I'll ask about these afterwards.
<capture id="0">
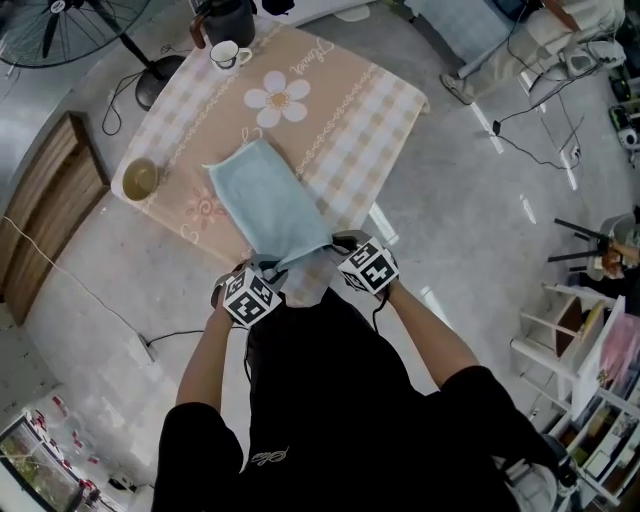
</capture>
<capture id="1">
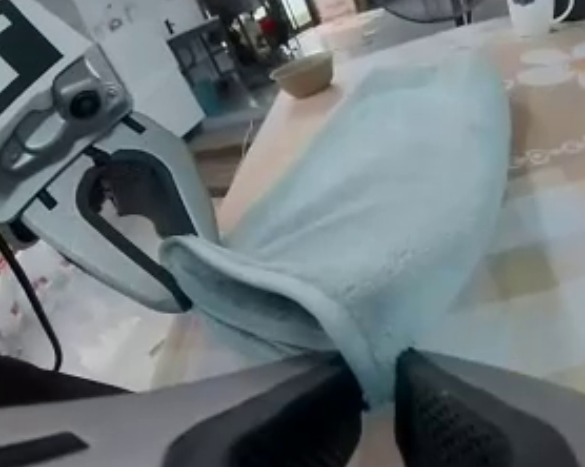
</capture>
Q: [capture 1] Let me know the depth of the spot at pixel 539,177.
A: Roughly 16.8cm from the viewpoint.
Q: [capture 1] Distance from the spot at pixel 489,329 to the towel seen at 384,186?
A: I get 11.0cm.
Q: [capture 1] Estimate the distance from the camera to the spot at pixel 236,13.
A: 301.1cm from the camera.
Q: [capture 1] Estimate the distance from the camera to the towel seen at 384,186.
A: Estimated at 19.8cm.
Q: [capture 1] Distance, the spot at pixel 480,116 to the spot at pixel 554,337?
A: It comes to 15.7cm.
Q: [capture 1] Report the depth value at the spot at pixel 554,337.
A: Somewhere near 10.9cm.
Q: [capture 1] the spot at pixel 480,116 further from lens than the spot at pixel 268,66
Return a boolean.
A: False
